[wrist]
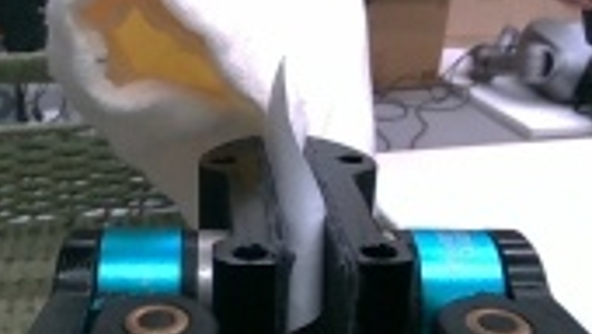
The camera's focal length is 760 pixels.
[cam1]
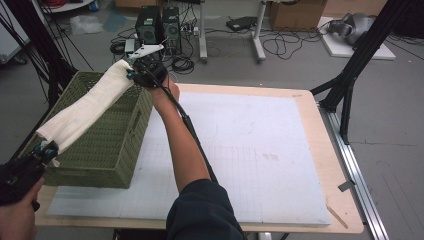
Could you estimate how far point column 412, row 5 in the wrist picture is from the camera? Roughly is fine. 2.7 meters
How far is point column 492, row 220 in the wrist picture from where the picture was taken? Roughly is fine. 0.6 meters
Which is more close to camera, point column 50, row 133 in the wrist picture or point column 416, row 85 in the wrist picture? point column 50, row 133 in the wrist picture
